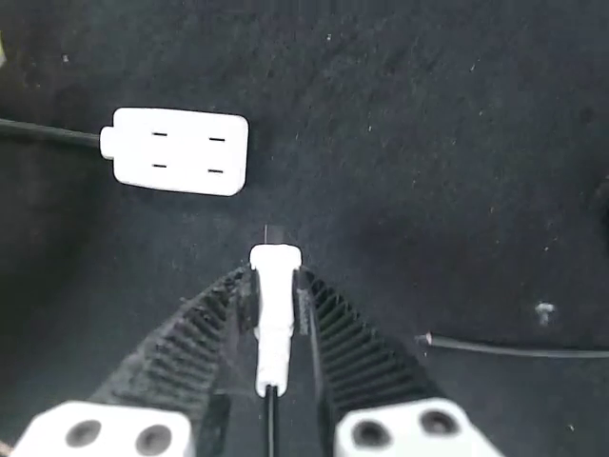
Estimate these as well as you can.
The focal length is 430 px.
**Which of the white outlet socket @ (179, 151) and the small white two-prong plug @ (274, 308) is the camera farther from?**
The white outlet socket, it's more distant.

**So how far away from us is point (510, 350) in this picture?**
About 20.1 cm.

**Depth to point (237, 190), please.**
16.6 cm or so.

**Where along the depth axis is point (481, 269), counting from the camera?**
It's 19.2 cm away.

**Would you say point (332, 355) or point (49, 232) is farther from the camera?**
Probably point (49, 232).

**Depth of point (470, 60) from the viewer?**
Roughly 17.4 cm from the viewpoint.

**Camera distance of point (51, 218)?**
I'd estimate 18.5 cm.

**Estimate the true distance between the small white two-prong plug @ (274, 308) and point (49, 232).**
Around 11.9 cm, point to point.

